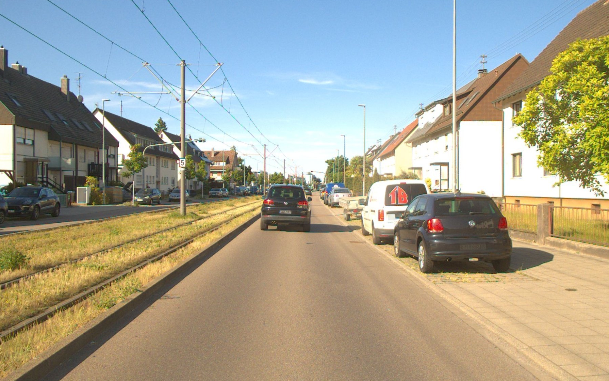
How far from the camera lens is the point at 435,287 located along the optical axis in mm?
9040

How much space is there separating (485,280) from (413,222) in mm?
2234

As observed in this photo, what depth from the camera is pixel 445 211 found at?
10118 mm

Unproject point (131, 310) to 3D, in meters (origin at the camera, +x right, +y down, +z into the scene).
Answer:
(-2.10, 1.39, 6.69)

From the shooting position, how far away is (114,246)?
46.3 feet

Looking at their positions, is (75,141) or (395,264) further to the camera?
(75,141)

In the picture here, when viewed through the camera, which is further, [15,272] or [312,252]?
[312,252]

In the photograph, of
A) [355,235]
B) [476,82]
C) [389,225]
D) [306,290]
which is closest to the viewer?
[306,290]

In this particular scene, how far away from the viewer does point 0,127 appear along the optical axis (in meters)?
43.9

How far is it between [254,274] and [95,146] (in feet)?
173

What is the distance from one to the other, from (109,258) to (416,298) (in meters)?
6.64

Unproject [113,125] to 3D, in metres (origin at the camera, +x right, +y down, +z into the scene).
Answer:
(-25.88, -8.42, 74.09)

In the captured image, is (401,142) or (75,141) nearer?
(75,141)

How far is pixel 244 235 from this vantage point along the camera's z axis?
17926 mm

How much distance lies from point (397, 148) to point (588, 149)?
5863 cm

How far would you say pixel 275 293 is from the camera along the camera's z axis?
835cm

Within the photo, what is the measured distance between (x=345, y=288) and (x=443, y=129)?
39.0 meters

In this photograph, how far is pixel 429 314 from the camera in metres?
7.08

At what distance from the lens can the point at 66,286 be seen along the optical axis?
27.2 ft

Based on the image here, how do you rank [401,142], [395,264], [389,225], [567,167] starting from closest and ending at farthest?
[395,264] → [567,167] → [389,225] → [401,142]

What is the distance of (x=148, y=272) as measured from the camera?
9.43 meters

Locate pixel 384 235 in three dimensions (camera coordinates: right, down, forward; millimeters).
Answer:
(2199, 1168, 15181)

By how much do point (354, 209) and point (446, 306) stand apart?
18.1m
